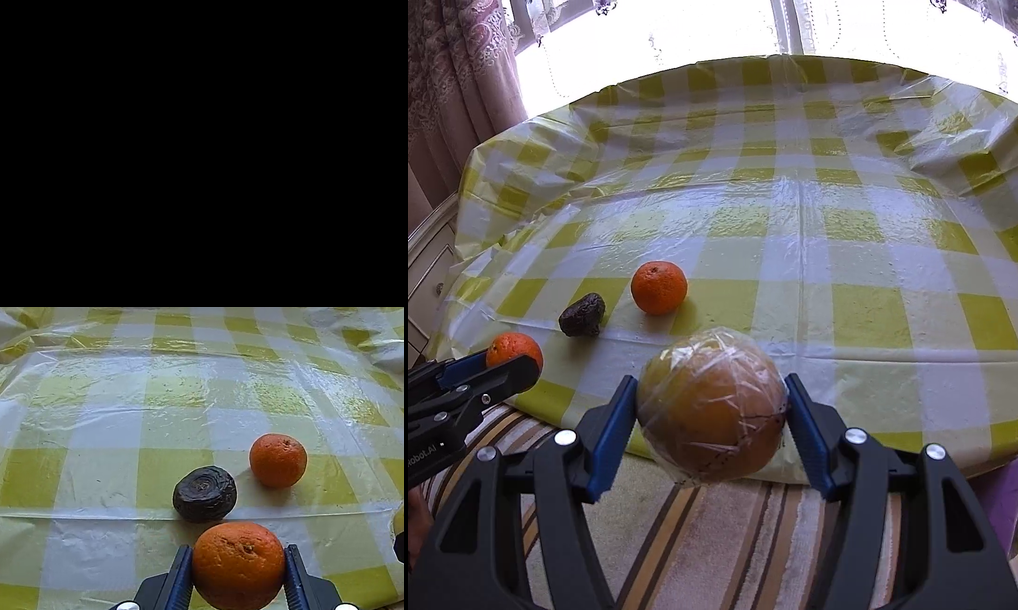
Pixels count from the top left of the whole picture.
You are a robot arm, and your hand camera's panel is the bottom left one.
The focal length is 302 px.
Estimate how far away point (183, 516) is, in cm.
17.5
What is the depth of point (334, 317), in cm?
51.1
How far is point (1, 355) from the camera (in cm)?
25.7
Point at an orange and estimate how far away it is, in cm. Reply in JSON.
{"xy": [239, 565], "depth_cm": 10.1}
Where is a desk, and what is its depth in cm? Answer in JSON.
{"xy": [91, 430], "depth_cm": 22.0}
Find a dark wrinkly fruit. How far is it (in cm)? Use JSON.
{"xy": [204, 495], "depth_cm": 17.2}
